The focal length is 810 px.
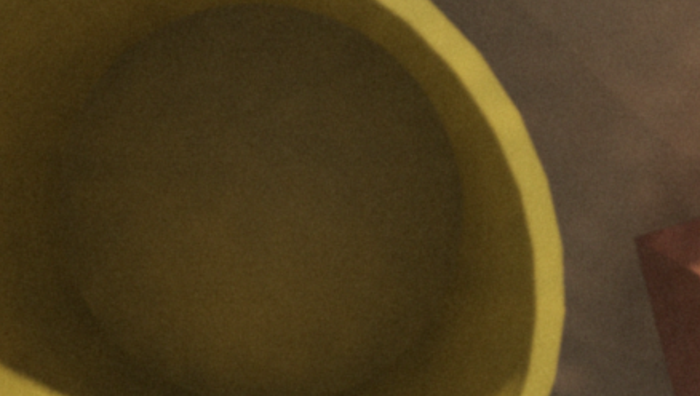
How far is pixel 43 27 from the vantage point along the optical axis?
11.7cm

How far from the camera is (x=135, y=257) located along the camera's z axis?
0.17 metres

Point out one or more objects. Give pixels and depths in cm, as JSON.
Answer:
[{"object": "mug", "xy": [178, 270], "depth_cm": 16.7}]

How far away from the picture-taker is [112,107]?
6.42 inches

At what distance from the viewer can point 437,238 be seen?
165mm

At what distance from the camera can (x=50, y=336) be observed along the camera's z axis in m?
0.15

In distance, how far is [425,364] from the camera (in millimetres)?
148
